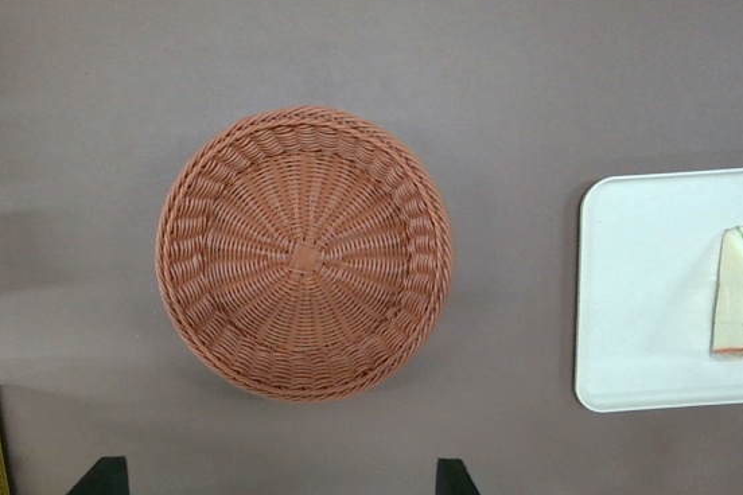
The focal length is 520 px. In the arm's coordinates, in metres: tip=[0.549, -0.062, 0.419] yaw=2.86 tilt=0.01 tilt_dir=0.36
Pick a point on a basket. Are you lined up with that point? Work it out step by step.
Basket: at (303, 252)
Going straight down, the gripper lands at: (314, 283)
Gap right in the picture ≈ -0.011 m
Gap up in the picture ≈ 0.034 m
Picture right, in the arm's axes = (cos(yaw), sin(yaw)) = (cos(2.86), sin(2.86)) = (-0.961, 0.278)
Picture up, in the arm's axes = (-sin(yaw), cos(yaw)) = (-0.278, -0.961)
Move = gap right × picture right + gap up × picture up = -0.011 × (-0.961, 0.278) + 0.034 × (-0.278, -0.961) = (0.001, -0.036) m
Target = tip + move = (0.549, -0.062) + (0.001, -0.036) = (0.550, -0.098) m
Length of the move = √(0.001² + (-0.036)²) = 0.036 m
Lined up (within 0.02 m)? 0.036 ≥ 0.02, so no
